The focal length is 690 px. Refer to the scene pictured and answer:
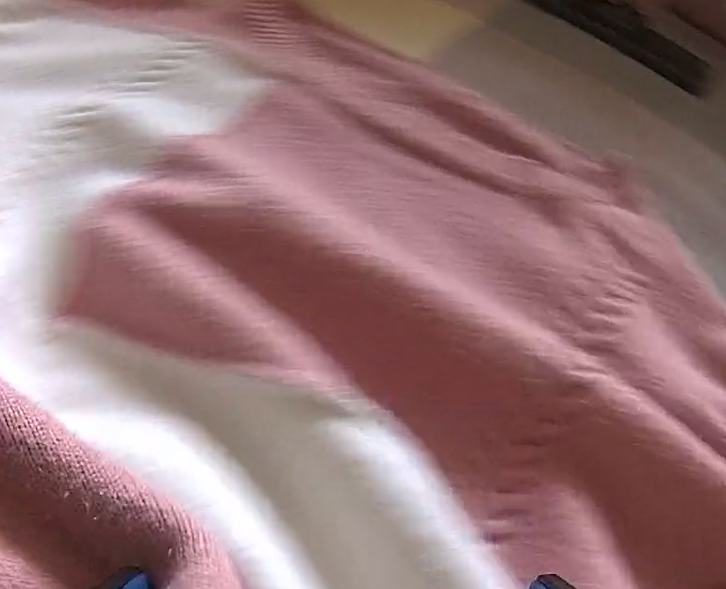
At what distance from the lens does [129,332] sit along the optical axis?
0.221 m

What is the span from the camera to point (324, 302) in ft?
0.790

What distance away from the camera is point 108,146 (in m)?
0.287

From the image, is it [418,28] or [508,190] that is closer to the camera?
[508,190]

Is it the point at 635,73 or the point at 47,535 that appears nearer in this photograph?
the point at 47,535

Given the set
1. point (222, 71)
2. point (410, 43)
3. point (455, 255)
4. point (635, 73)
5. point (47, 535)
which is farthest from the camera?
point (635, 73)

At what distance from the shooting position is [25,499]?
0.134 m

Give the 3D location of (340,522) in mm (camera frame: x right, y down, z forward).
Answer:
(-6, 59, 176)

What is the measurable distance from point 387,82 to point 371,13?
9.0cm

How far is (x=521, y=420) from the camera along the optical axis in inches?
8.93

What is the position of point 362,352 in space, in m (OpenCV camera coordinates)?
(0.000, 0.020, 0.237)

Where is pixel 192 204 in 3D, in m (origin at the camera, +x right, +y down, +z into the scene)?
(-0.062, -0.034, 0.252)

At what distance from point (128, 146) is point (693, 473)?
0.257 m

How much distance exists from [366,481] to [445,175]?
18.0 centimetres

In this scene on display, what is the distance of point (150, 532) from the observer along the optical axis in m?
0.134

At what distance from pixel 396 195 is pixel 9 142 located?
6.76 inches

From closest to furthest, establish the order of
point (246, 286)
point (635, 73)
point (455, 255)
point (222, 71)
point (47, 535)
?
point (47, 535), point (246, 286), point (455, 255), point (222, 71), point (635, 73)

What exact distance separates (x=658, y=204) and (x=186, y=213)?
10.20 inches

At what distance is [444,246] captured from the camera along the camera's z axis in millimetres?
292

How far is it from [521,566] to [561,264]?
0.141 meters

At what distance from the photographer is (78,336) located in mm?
221

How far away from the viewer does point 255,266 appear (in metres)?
0.243

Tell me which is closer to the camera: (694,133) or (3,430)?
(3,430)
